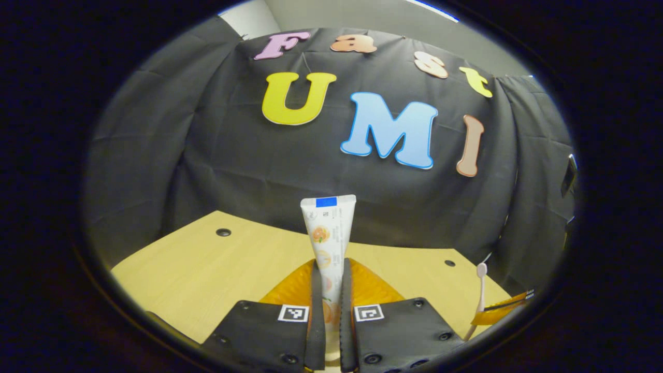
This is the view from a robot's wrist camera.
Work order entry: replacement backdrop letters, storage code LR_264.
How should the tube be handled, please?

Grip it gently, without squeezing hard.

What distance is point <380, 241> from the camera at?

Roughly 68.4cm from the viewpoint.

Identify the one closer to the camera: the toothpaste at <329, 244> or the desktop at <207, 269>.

That would be the toothpaste.

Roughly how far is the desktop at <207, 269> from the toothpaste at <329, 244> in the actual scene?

It's about 41.3cm.

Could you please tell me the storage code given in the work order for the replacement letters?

The storage code given is LR_264.

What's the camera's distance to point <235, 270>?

It's 33.2cm away.

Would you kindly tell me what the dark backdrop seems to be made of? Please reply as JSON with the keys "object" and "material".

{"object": "dark backdrop", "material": "fabric"}

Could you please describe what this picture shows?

A wide, round fisheye view shows a black gripper holding a white tube over a light wooden table, with colourful letters on a dark cloth behind it.

